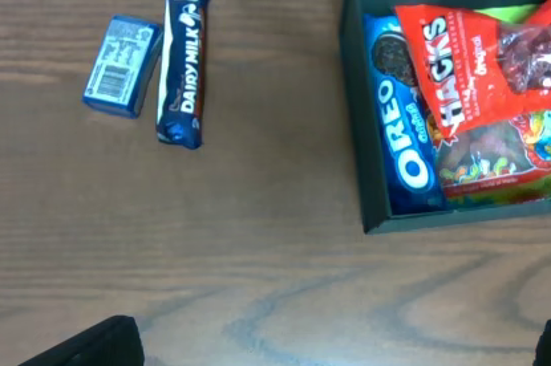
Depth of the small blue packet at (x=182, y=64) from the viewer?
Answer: I'd estimate 33.8 cm.
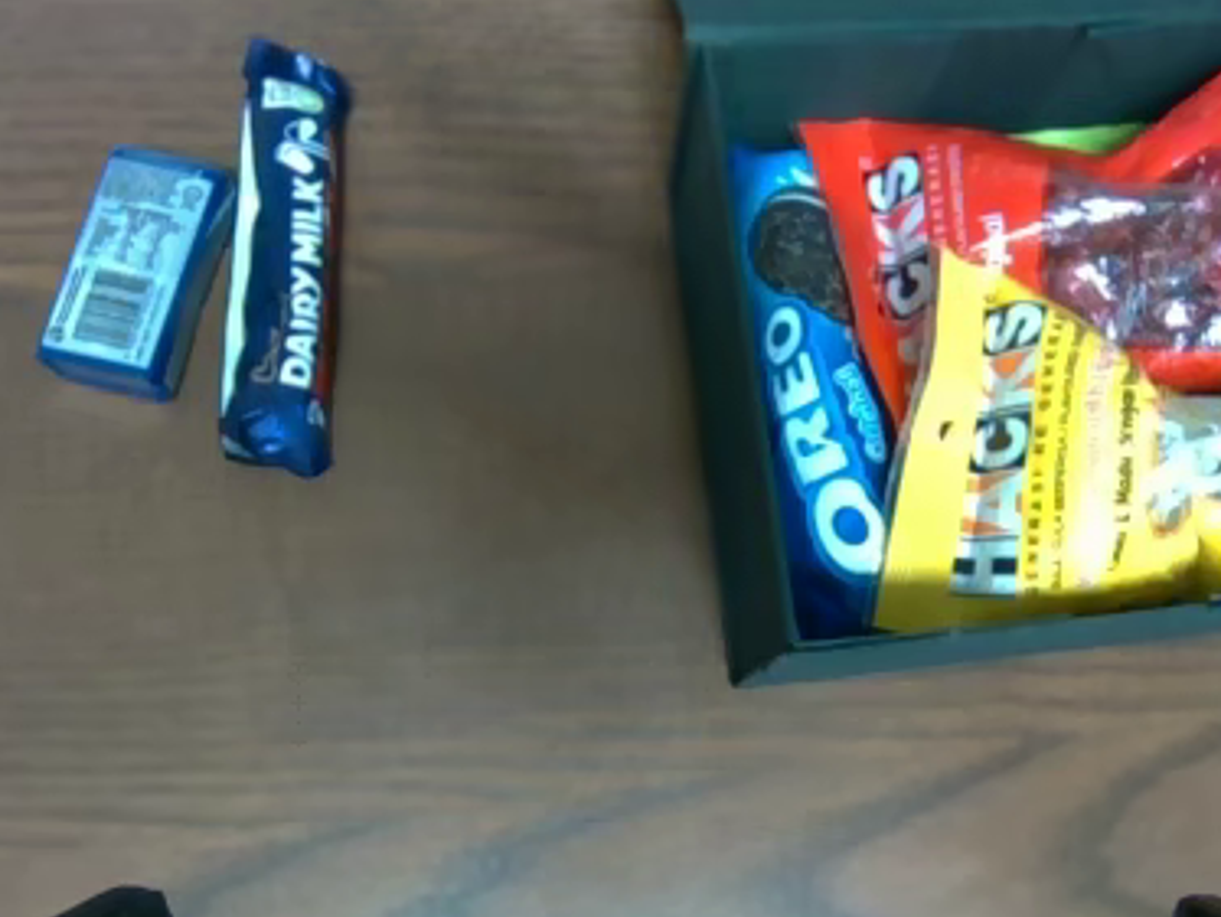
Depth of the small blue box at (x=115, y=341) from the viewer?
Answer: I'd estimate 33.2 cm.
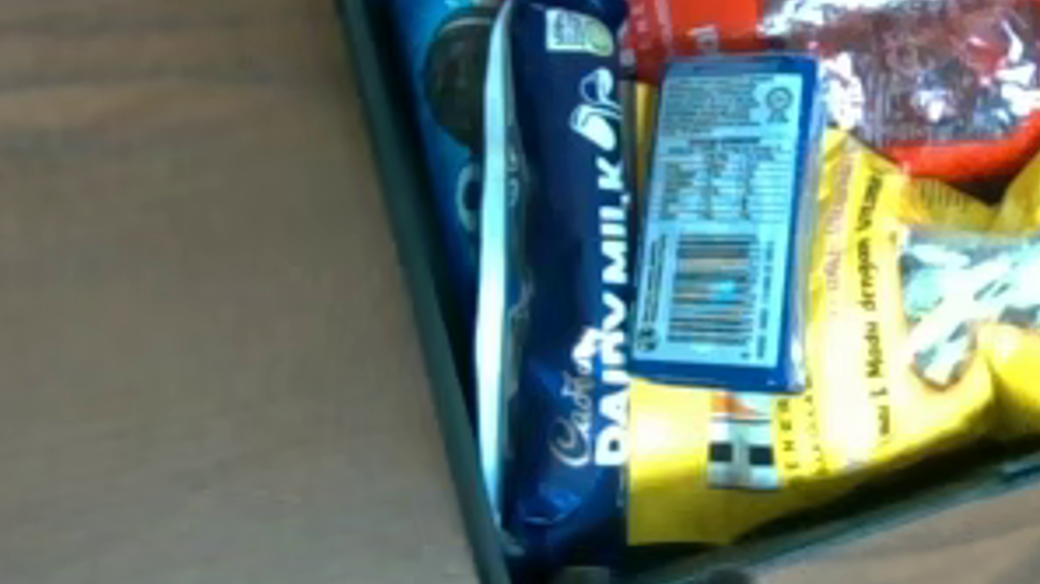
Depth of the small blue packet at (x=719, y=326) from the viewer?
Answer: I'd estimate 25.0 cm.
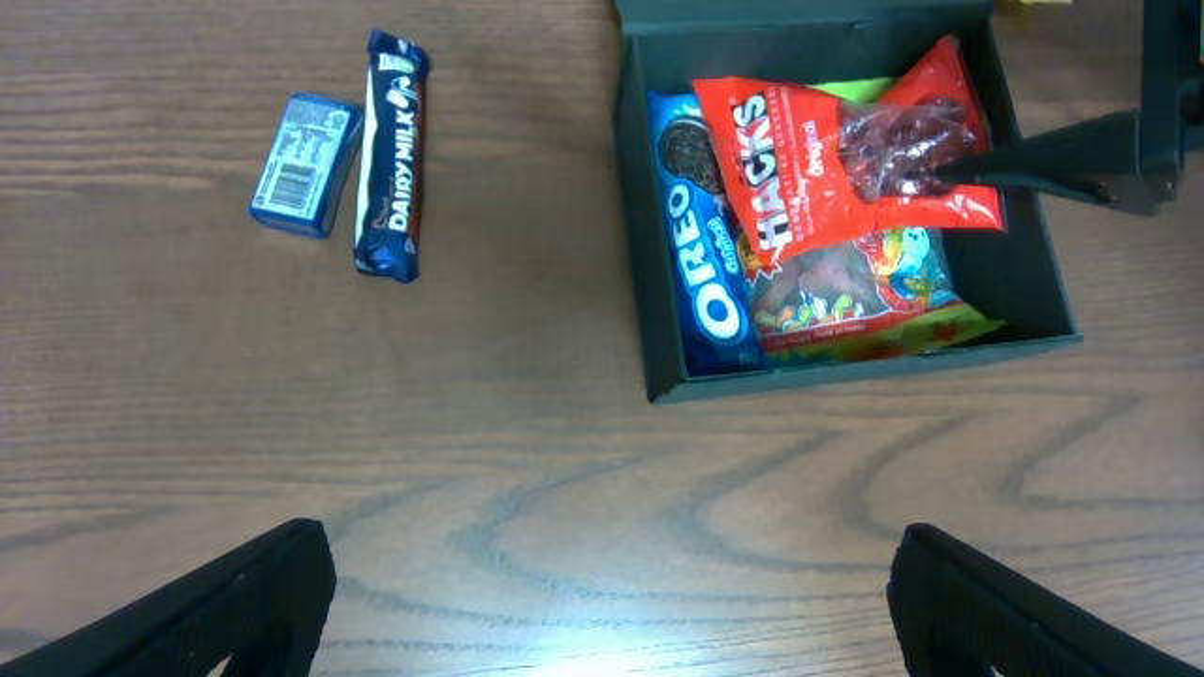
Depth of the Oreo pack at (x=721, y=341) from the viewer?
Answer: I'd estimate 31.2 cm.
